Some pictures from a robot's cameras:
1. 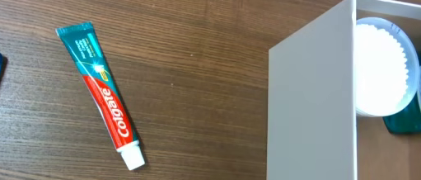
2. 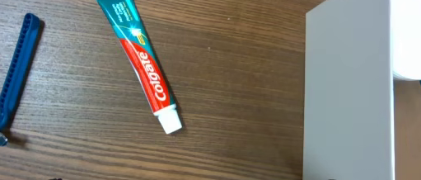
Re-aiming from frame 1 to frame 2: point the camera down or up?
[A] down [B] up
[A] down

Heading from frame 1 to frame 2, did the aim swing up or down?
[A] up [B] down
[B] down

